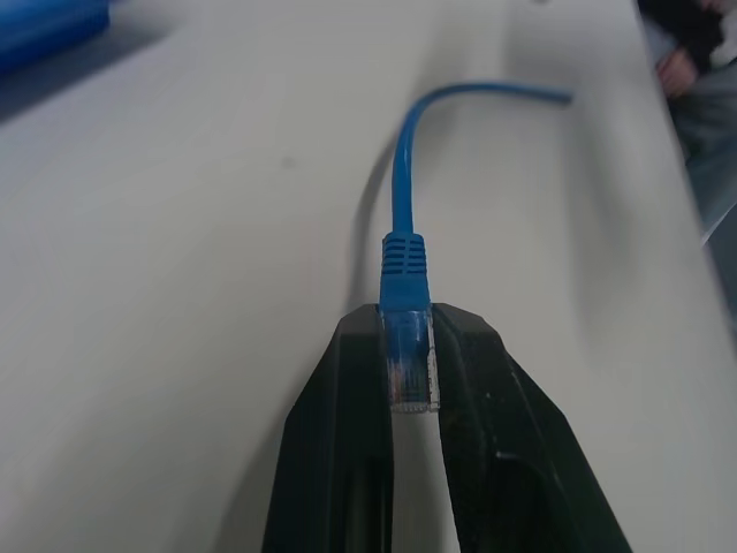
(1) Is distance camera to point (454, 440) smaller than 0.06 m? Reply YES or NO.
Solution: NO.
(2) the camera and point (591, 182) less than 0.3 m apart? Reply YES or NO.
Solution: YES.
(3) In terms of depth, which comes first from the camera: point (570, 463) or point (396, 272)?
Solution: Weighing point (570, 463) against point (396, 272) for camera distance, the nearer is point (570, 463).
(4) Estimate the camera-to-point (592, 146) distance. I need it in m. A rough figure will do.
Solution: The distance between the lens and point (592, 146) is 0.21 m.
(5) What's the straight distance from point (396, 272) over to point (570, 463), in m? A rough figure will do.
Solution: As the crow flies, point (396, 272) to point (570, 463) is 0.05 m.
